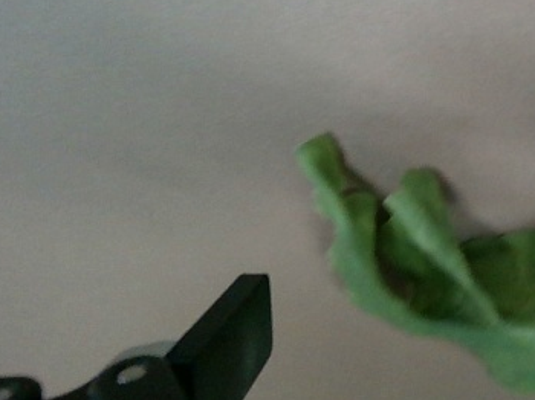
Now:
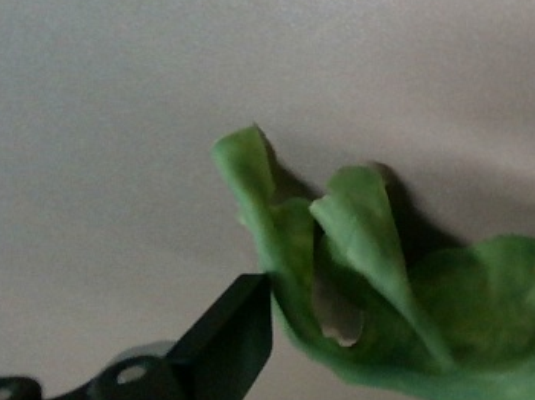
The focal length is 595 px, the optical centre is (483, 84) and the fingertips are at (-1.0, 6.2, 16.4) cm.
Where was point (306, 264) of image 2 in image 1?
[369, 244]
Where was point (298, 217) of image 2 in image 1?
[365, 207]
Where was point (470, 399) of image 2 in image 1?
[504, 351]
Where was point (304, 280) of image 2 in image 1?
[368, 255]
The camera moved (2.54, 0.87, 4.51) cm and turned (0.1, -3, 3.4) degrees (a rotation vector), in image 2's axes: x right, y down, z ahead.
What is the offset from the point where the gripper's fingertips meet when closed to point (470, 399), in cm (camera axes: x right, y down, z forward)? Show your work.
Same point in image 1: (504, 351)
Lens distortion: small
With the camera's turn undone = (504, 351) rotated by (-0.1, 3, -3.4) degrees = (551, 351)
Parallax in x = 551 - 470 = 81 px
Pixels from centre = 551 - 483 = 68 px
Depth = (focal length · move right - pixels from centre · move ahead) / parallax = (595 · 2.54 - 68 · 4.51) / 81 = (1511.3 - 306.68) / 81 = 1204.62 / 81 = 14.9 cm
Right of the camera = (x - centre x) · depth / focal length = (470 - 483) · 14.9 / 595 = -0.3 cm
Down from the camera = (y - centre y) · depth / focal length = (399 - 84) · 14.9 / 595 = 7.9 cm
From the fingertips = (right, down, depth) - fingertips = (-0.3, 7.9, 14.9) - (-1.0, 6.2, 16.4) = (0.7, 1.7, -1.5) cm
Is that point where the fingertips would close? maybe
